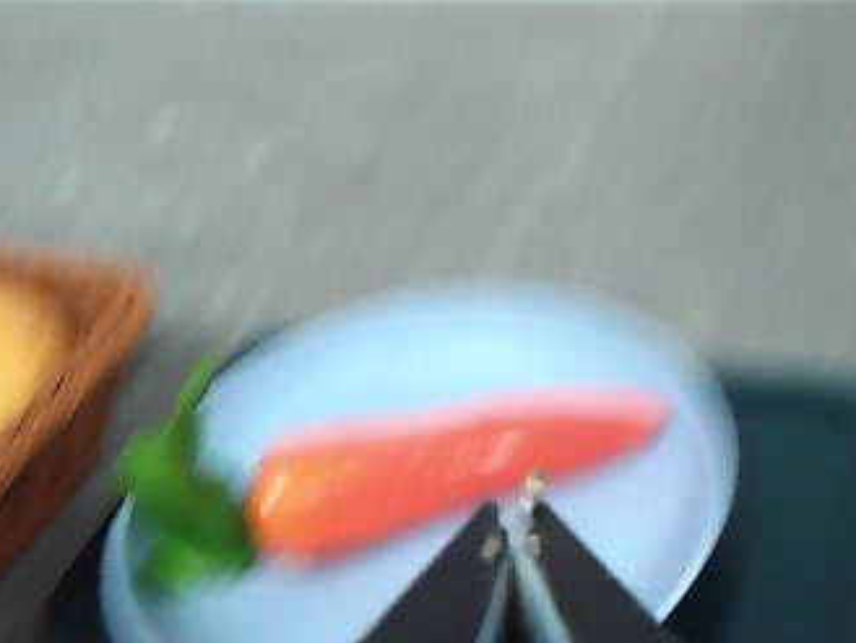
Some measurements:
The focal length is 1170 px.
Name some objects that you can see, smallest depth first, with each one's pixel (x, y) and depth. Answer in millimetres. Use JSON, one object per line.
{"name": "green chili pepper", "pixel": [196, 521], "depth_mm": 364}
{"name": "red carrot", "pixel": [326, 490], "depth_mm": 369}

